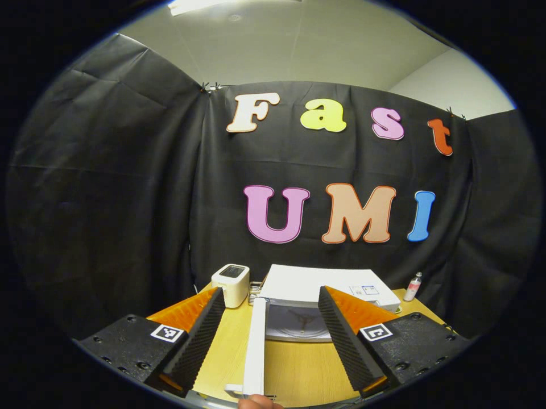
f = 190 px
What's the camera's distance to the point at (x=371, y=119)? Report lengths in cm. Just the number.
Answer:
74.1
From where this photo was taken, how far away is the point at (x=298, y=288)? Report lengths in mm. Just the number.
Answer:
457
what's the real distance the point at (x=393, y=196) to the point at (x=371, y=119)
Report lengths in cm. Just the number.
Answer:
46.1
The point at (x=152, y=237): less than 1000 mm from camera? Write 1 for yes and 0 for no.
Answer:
1
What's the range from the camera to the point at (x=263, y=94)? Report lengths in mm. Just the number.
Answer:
860
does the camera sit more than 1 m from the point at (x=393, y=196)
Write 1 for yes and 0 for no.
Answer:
0
